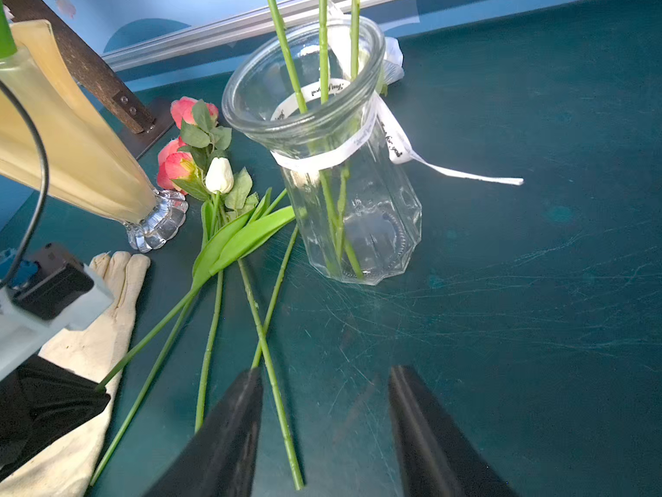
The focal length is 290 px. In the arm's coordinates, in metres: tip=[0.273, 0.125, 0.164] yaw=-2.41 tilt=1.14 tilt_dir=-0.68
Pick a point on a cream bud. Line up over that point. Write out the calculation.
Cream bud: pixel (219, 174)
Going straight down, the gripper lands at: (387, 430)
Gap right in the image ≈ -0.173 m
Gap up in the image ≈ 0.258 m
Image right, in the arm's axes = (cos(yaw), sin(yaw)) = (cos(-2.41), sin(-2.41)) = (-0.744, -0.668)
Image up, in the arm's axes = (-sin(yaw), cos(yaw)) = (0.668, -0.744)
Move = gap right × image right + gap up × image up = -0.173 × (-0.744, -0.668) + 0.258 × (0.668, -0.744) = (0.301, -0.076) m
Target = tip + move = (0.273, 0.125) + (0.301, -0.076) = (0.574, 0.049) m
Distance to move = √(0.301² + (-0.076)²) = 0.310 m
Lined up already (within 0.02 m)? 0.310 ≥ 0.02, so no
